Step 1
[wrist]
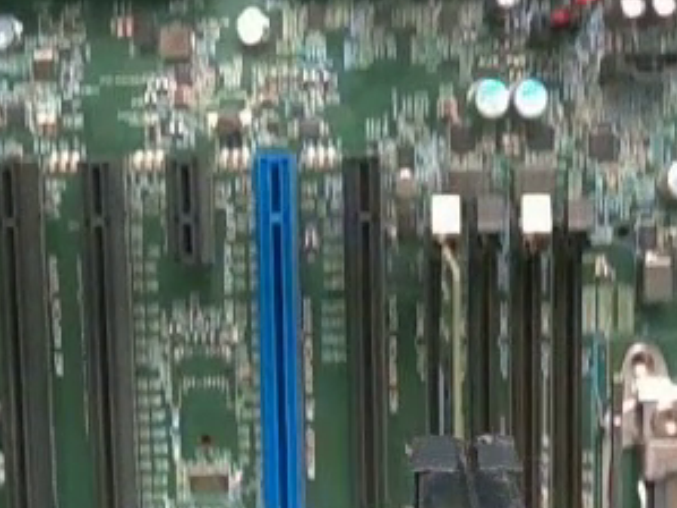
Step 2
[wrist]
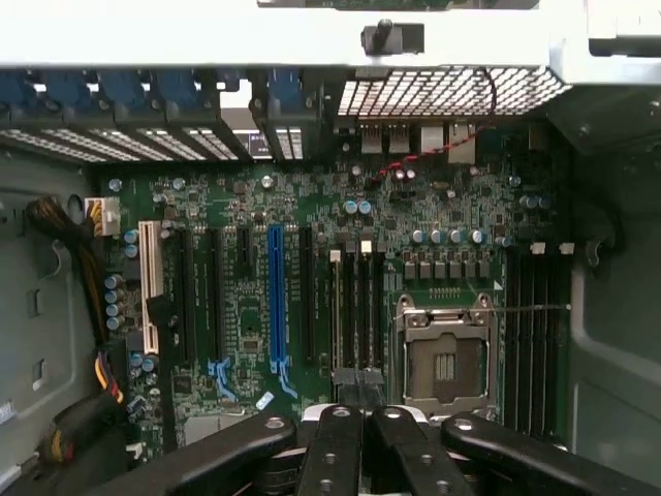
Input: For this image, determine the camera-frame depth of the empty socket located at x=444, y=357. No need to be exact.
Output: 29 centimeters
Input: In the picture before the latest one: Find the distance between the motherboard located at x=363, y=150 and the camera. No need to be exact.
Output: 21 centimeters
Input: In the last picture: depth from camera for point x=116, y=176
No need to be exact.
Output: 27 centimeters
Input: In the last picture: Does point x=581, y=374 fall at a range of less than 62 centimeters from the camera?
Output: Yes
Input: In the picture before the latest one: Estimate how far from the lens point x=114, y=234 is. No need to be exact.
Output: 21 centimeters
